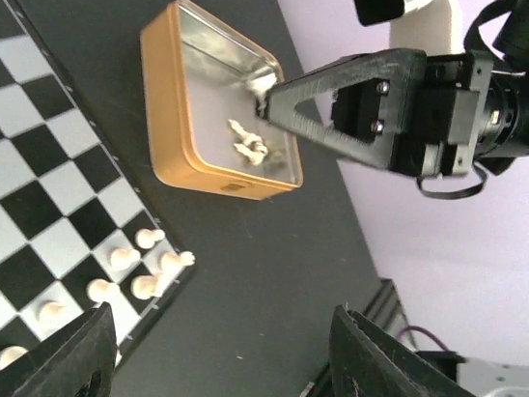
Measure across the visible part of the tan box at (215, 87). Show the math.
Real size: about 19.7 cm
Edge pixels: (204, 11), (231, 195)
Size in pixels = sqrt((231 - 204)^2 + (195 - 11)^2) = 186 px
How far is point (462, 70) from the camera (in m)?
0.187
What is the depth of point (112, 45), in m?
0.364
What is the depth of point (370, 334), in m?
0.075
